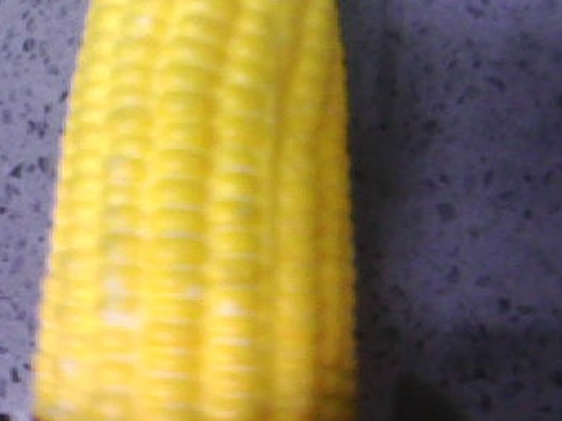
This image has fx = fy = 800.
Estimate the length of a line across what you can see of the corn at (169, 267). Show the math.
Actual size ≈ 4.4 cm
Edge pixels: (49, 267), (351, 267)
Size in pixels = 351 - 49 = 302 px
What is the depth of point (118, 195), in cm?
10.9
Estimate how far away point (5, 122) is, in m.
0.166
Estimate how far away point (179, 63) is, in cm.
11.3
